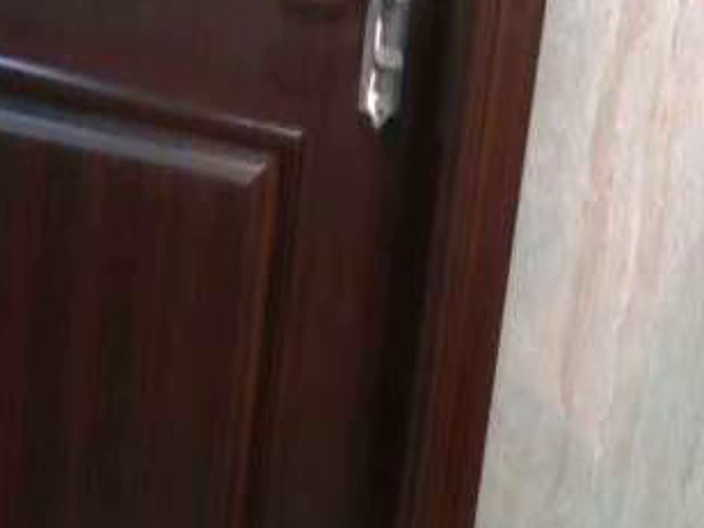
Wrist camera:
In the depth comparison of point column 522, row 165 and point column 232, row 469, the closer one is point column 522, row 165.
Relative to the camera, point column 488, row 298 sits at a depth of 65.3 centimetres.
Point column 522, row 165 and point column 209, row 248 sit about 29.9 centimetres from each other.
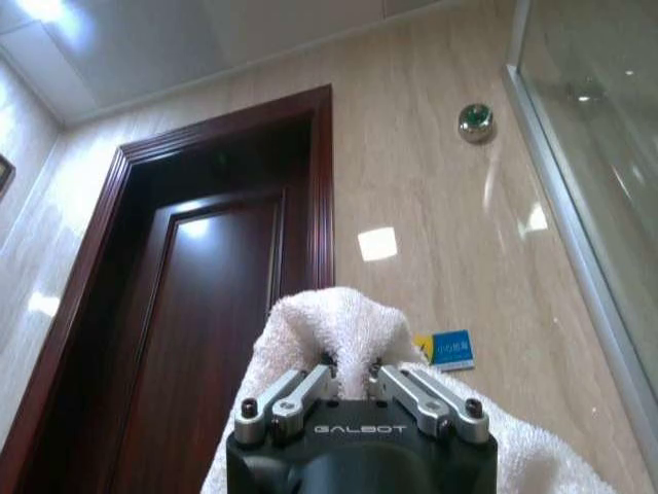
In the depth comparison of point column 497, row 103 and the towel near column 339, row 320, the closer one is the towel near column 339, row 320.
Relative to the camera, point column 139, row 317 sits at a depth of 102.3 centimetres.
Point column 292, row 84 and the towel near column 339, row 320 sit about 108.0 centimetres from each other.
